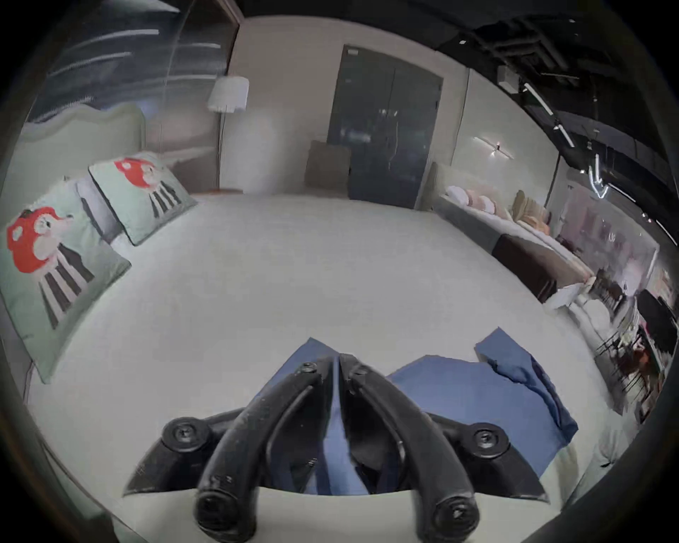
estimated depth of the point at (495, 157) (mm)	2448
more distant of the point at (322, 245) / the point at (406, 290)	point at (322, 245)
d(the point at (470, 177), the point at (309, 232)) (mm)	3110
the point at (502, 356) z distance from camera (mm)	305
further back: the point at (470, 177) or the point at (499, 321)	point at (470, 177)
